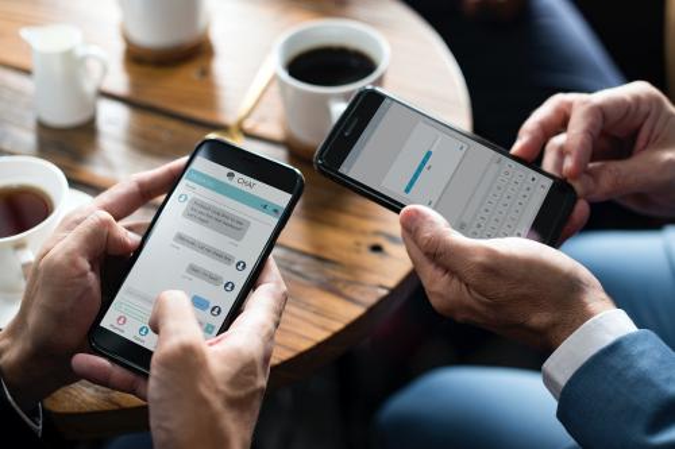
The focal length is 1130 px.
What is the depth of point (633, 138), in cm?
71.0
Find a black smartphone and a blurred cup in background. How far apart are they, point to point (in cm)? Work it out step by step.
Black smartphone: at (442, 171), depth ≈ 65.6 cm
Blurred cup in background: at (324, 76), depth ≈ 70.7 cm
Difference in the image plane ≈ 9.3 cm
Depth difference = 70.7 − 65.6 = 5.1 cm
Total distance = √(difference in the image plane² + depth difference²) = √(9.3² + 5.1²) = 10.6 cm
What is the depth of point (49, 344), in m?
0.595
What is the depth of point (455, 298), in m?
0.631
